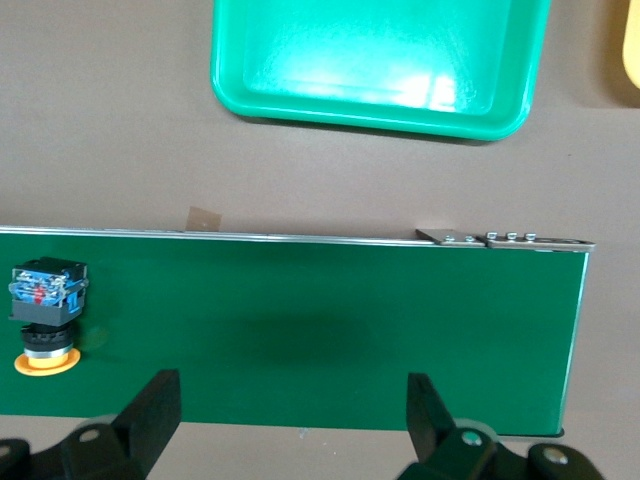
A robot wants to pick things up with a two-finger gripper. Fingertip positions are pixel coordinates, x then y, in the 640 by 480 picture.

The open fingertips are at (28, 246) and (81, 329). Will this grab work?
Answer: Yes

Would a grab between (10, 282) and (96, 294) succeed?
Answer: Yes

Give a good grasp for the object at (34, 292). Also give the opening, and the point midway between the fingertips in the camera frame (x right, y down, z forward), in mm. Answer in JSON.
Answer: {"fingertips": [[9, 275], [97, 304]], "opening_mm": 67, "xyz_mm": [-197, 35, 281]}

